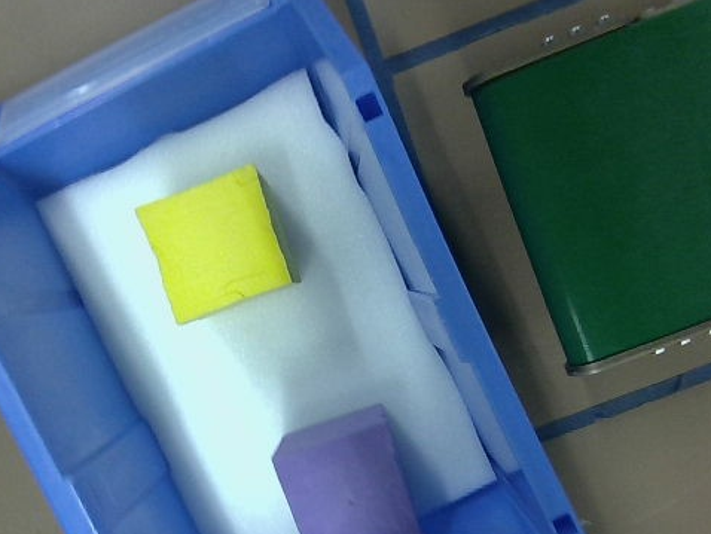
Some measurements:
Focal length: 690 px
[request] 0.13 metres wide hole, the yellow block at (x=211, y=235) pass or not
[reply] yes
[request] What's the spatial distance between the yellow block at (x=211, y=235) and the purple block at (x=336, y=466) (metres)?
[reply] 0.127 metres
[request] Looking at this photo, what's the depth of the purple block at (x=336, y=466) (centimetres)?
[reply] 33.6 centimetres
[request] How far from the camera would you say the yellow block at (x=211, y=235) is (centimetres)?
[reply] 33.1 centimetres
